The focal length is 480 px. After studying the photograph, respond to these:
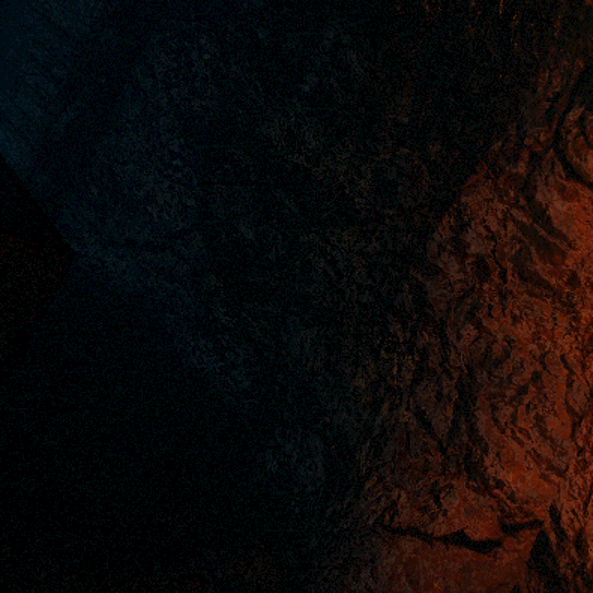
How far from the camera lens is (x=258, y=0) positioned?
5028 millimetres

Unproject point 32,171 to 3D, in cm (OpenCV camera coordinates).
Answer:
(-281, -131, 591)

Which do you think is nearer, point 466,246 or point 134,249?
point 466,246

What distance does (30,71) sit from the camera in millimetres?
6841

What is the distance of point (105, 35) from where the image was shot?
5.27 meters

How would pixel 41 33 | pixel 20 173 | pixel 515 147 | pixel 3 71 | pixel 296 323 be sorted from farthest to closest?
1. pixel 3 71
2. pixel 41 33
3. pixel 20 173
4. pixel 296 323
5. pixel 515 147

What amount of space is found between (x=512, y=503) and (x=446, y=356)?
1050mm

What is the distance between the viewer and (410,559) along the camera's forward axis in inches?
108

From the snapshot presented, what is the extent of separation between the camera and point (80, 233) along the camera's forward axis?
6.28 m

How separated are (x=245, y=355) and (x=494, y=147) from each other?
117 inches

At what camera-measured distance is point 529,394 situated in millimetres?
2737

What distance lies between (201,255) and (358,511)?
3.41m

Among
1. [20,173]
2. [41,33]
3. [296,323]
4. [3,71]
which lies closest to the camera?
[296,323]

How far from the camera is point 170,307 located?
19.2 ft

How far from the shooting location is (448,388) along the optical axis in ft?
10.3

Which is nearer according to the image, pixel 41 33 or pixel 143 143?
pixel 143 143

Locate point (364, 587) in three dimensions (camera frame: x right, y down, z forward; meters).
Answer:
(0.43, 1.82, 2.79)

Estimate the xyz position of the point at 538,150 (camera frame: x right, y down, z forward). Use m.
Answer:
(1.60, -0.94, 3.05)

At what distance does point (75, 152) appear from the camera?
5531 millimetres

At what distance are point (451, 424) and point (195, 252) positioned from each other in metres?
3.60

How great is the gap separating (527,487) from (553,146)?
2.14 meters

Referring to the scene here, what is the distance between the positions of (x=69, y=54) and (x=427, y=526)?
6403mm

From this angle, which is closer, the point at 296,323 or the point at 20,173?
the point at 296,323
